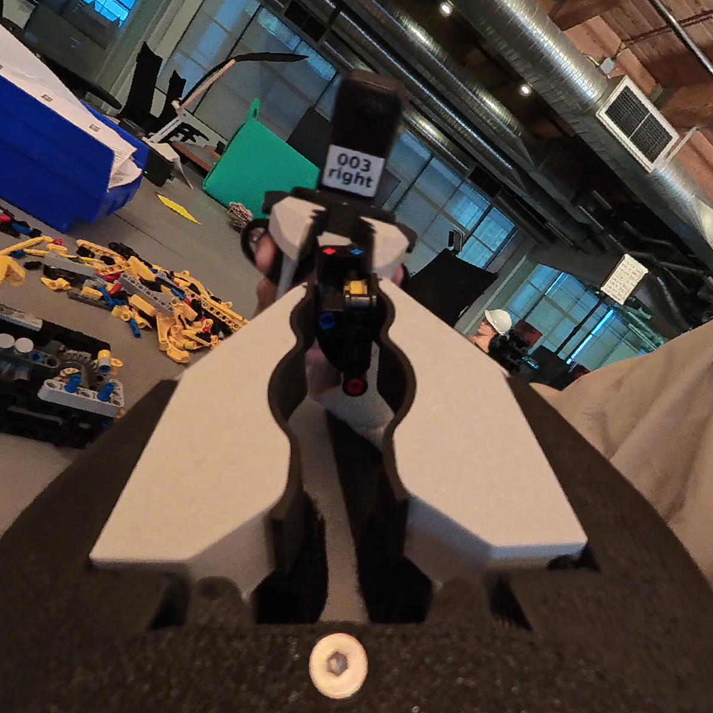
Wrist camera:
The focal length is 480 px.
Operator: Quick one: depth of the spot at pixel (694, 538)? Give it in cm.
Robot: That's 33.2 cm.
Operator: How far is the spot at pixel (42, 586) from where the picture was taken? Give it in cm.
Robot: About 6.2 cm from the camera.
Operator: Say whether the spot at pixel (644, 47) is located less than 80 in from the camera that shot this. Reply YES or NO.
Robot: NO
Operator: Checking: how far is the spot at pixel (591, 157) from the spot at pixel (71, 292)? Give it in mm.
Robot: Approximately 5638 mm.
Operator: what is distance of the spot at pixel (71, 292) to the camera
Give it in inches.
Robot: Depth: 15.2 in.
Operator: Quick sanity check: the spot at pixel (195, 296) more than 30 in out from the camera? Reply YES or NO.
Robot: NO
